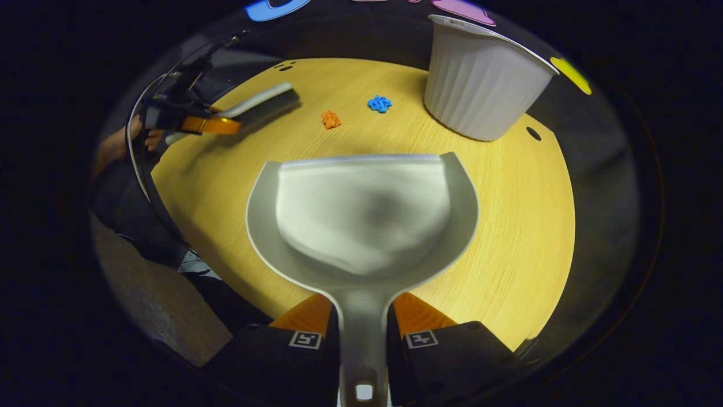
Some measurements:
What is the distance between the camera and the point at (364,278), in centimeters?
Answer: 14.6 cm
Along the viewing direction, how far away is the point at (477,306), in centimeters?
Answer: 17.4 cm
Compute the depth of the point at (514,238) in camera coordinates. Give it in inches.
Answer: 8.0 in
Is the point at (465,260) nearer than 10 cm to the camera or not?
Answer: No
